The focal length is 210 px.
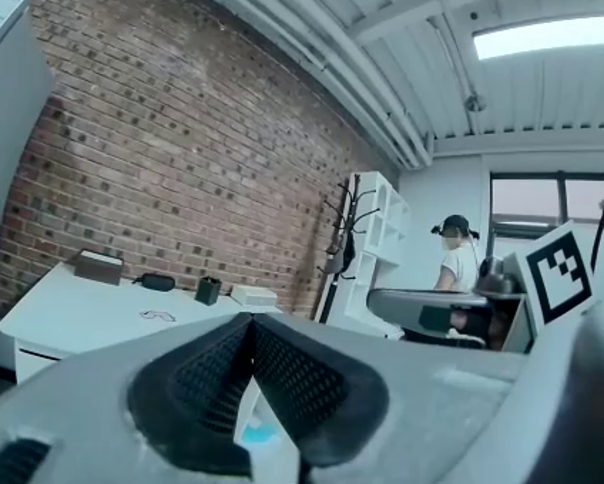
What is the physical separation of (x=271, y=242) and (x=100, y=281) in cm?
102.2

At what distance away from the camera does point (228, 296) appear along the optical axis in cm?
123.3

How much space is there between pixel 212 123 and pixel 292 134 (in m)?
0.627

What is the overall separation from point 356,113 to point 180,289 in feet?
7.258

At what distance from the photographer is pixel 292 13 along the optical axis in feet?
3.085

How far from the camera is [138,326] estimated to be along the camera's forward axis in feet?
1.793

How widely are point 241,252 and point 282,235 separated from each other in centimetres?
34.7

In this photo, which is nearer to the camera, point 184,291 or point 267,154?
point 184,291

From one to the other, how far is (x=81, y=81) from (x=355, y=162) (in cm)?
222.3

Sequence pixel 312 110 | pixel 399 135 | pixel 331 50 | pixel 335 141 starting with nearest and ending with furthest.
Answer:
pixel 331 50, pixel 312 110, pixel 335 141, pixel 399 135

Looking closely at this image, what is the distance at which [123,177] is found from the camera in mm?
732

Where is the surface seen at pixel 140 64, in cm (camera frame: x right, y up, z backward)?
(-75.9, 87.1, -64.0)

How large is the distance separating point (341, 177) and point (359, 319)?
1204 mm

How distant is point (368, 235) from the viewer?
173.3 centimetres

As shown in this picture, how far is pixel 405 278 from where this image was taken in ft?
8.346

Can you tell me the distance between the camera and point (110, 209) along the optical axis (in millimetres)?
718

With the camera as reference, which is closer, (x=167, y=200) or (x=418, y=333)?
(x=418, y=333)

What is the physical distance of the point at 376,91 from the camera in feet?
5.632

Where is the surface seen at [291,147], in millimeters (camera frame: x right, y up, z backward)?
(-59, 675, -1450)

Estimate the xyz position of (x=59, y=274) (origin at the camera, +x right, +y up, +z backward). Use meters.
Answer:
(-0.911, -0.172, -0.511)

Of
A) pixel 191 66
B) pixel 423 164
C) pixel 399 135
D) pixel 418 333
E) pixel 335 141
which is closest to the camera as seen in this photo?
pixel 418 333

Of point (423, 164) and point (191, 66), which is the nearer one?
point (191, 66)

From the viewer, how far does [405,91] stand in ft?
6.404
